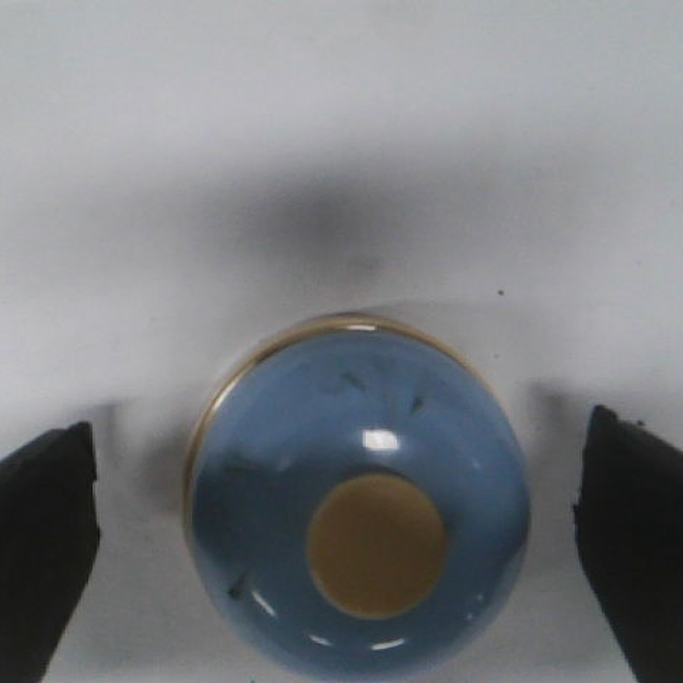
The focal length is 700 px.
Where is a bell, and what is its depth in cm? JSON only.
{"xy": [359, 500], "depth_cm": 10.1}
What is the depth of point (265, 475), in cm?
10.7
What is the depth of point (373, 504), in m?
0.101
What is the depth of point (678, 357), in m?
0.149
